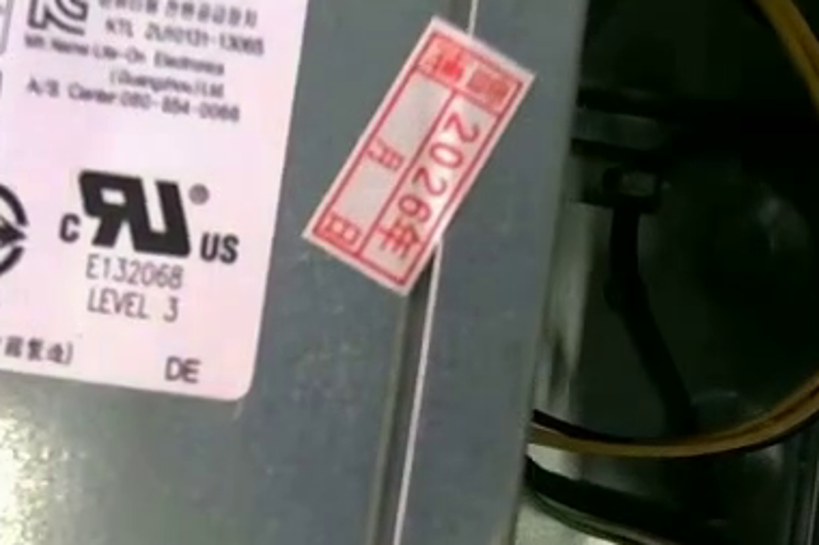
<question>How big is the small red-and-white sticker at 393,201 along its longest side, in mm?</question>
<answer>15 millimetres</answer>
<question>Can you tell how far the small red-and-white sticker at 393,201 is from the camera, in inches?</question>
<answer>1.9 inches</answer>
